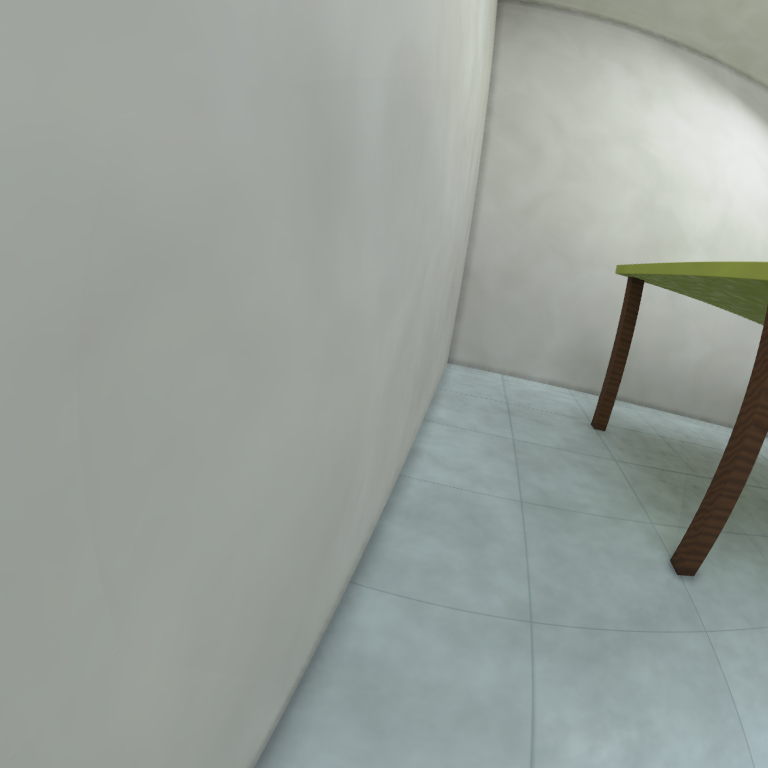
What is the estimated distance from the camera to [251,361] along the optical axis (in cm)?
20.0

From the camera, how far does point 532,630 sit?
0.554 meters

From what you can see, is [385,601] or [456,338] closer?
[385,601]

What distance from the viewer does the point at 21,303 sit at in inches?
2.73

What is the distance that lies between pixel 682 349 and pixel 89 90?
2.665 m

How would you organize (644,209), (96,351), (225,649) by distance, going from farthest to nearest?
(644,209) → (225,649) → (96,351)

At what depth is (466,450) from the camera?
122.2 cm

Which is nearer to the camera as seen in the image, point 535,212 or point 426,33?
point 426,33

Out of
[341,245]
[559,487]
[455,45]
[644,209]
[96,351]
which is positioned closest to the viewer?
[96,351]

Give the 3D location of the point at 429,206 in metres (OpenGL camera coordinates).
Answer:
(0.080, 0.310, -0.630)

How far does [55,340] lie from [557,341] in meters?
2.324

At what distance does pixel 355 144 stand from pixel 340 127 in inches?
1.35

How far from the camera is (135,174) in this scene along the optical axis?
95 millimetres

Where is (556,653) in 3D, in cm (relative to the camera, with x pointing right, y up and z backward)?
(29.0, -45.3, -50.1)

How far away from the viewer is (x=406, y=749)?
1.121 ft

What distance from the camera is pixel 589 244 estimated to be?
1.914m

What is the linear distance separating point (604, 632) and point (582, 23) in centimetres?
300.6

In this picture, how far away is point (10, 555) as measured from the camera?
0.227 ft

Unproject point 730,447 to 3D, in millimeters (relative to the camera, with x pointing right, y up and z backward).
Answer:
(760, -139, -609)

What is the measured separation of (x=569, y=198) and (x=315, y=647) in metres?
2.314

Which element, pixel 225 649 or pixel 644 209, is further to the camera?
pixel 644 209

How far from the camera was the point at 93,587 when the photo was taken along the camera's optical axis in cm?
10.4

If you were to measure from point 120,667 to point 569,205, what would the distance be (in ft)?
7.904
